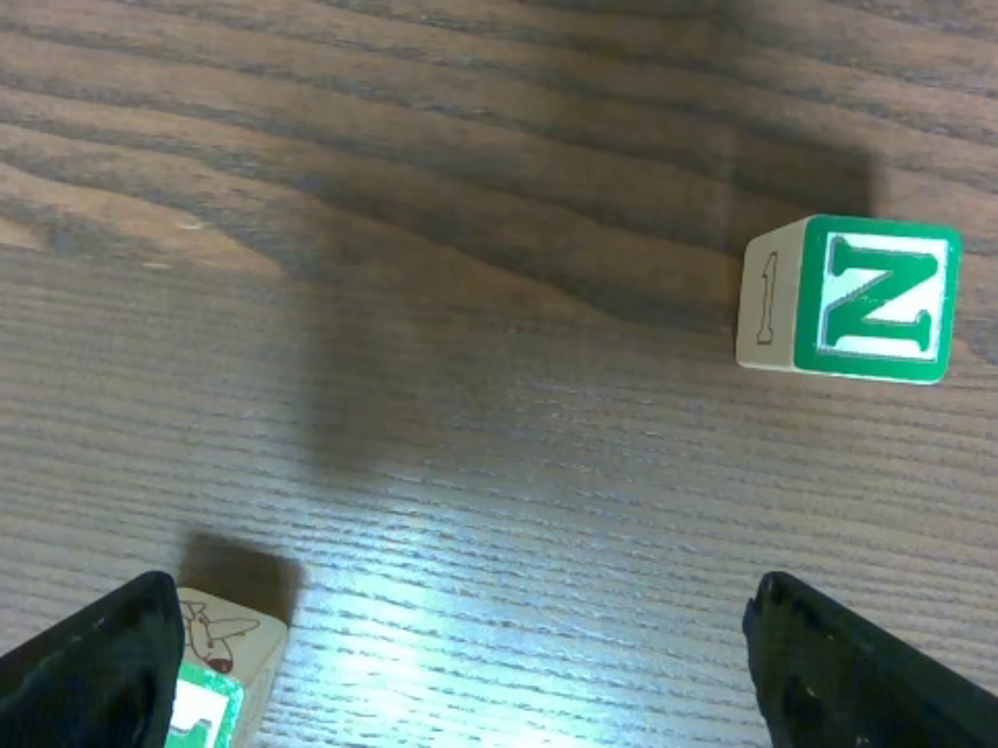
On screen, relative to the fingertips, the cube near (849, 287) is higher.
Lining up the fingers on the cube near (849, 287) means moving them 7.3cm right and 3.2cm up.
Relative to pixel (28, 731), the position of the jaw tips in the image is higher.
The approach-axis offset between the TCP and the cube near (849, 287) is 4.8cm.
